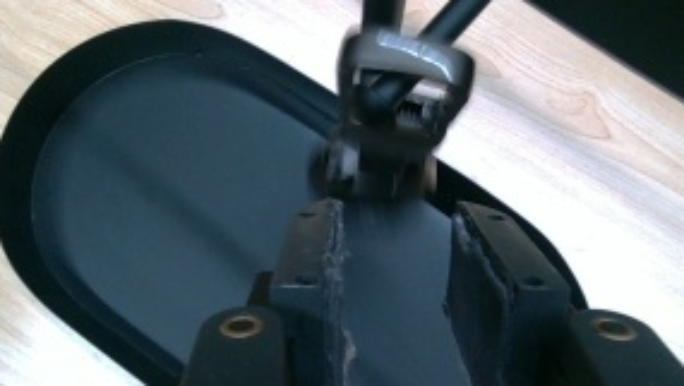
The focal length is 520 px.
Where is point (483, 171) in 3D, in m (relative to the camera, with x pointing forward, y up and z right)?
(0.272, 0.011, 0.074)

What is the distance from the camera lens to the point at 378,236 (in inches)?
10.18

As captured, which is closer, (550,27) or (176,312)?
(176,312)

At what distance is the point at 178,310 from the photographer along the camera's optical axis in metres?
0.250

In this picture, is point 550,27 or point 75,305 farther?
point 550,27

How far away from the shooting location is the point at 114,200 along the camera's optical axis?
0.866ft

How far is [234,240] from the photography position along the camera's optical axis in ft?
0.848

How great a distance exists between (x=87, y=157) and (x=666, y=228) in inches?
11.79

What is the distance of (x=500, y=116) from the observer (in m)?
0.279

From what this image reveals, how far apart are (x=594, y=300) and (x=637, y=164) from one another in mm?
78

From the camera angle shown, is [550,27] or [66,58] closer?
[66,58]

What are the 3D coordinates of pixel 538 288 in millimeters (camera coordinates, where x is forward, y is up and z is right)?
(72, -14, 28)

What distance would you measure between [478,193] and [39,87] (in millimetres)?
213

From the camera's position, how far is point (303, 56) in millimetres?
288

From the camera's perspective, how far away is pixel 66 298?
24.7 centimetres

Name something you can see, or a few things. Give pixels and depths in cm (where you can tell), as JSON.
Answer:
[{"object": "clip", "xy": [394, 97]}, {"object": "tray", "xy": [159, 181], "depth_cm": 26.6}]

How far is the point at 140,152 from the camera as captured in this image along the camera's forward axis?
0.887 ft

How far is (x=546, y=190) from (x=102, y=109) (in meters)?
0.235
